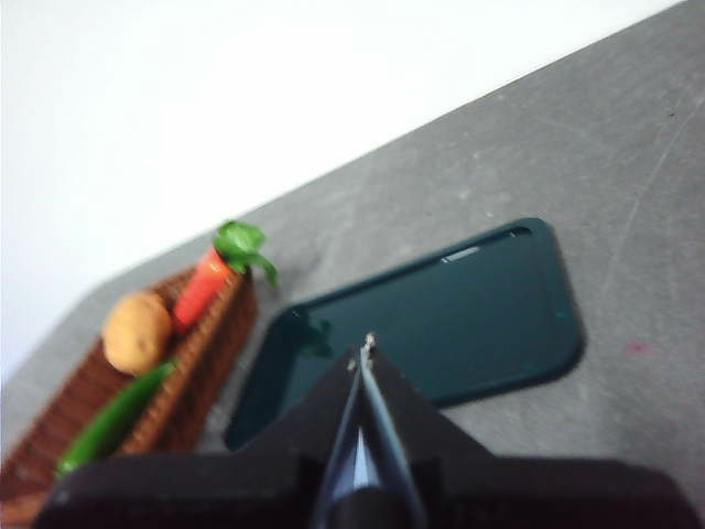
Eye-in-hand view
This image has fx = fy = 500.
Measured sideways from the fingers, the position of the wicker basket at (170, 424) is 13.9 centimeters left.
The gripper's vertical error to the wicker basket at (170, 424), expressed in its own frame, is 16.9 centimeters down.
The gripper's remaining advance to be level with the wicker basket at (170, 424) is 19.2 centimeters.
